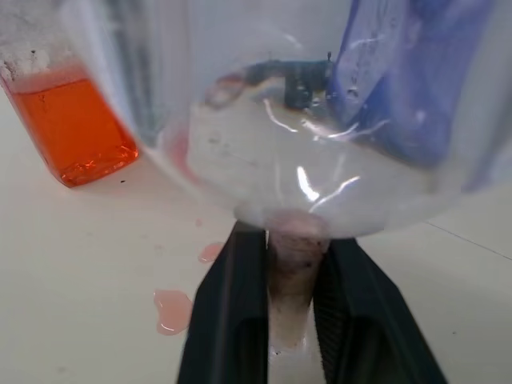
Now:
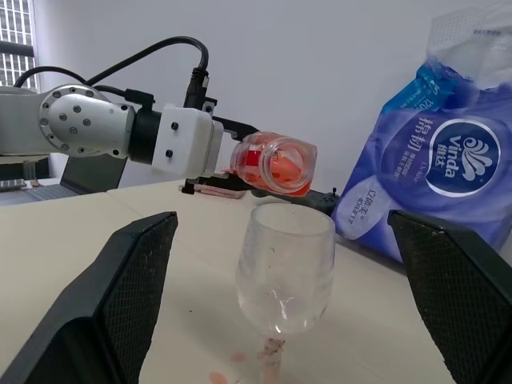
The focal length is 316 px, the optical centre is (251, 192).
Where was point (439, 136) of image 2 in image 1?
out of view
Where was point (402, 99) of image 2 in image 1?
out of view
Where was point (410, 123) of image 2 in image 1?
out of view
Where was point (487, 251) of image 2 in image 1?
on the gripper
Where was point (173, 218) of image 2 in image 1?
on the gripper
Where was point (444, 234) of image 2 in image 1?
on the gripper
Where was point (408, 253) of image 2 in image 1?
on the gripper
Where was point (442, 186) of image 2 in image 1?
out of view
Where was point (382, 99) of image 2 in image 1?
out of view
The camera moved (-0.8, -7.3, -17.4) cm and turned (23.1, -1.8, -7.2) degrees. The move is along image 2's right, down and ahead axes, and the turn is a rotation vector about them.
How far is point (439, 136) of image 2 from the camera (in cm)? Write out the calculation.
Same point in image 1: out of view, so can't triangulate
Depth ≈ 51.4 cm
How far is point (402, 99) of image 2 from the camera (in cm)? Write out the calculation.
Same point in image 1: out of view, so can't triangulate
Depth ≈ 59.2 cm
